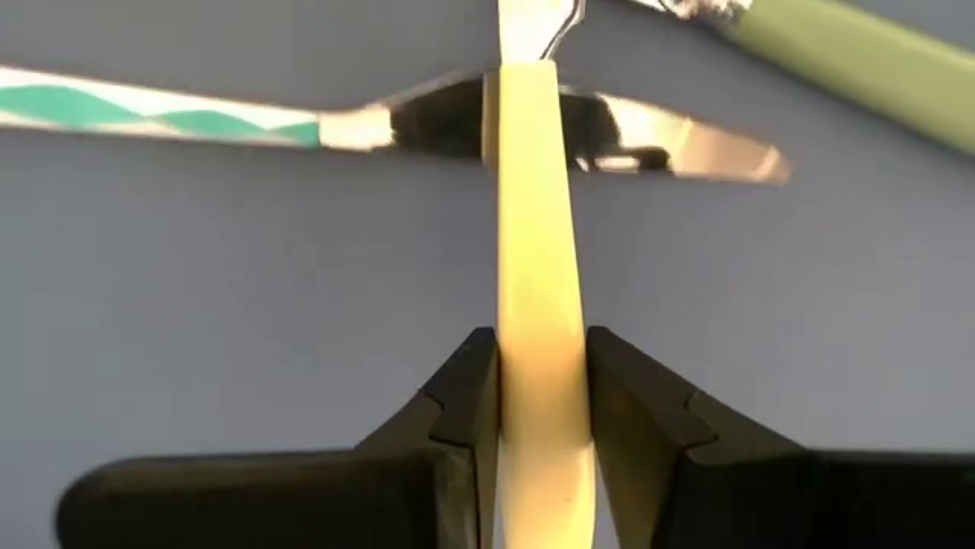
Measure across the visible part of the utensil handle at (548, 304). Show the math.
Actual size ≈ 1.6 cm
Edges: (498, 306), (580, 304)
Size in pixels = √((580 − 498)² + (306 − 304)²) = 82 px
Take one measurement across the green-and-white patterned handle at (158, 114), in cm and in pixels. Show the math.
Actual size ≈ 1.0 cm
Edges: (156, 136), (161, 91)
Size in pixels = √((161 − 156)² + (136 − 91)²) = 45 px
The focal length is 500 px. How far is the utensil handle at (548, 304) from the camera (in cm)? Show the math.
Depth = focal length × actual size / size in pixels = 500 × 1.6 / 82 = 9.8 cm
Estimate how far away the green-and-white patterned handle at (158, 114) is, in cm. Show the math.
Depth = focal length × actual size / size in pixels = 500 × 1.0 / 45 = 11.1 cm
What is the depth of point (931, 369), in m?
0.154
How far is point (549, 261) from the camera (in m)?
0.100
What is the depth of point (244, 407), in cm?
14.5
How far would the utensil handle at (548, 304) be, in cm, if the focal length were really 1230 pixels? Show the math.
Depth = focal length × actual size / size in pixels = 1230 × 1.6 / 82 = 24.0 cm
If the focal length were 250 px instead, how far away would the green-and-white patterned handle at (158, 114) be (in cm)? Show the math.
Depth = focal length × actual size / size in pixels = 250 × 1.0 / 45 = 5.6 cm
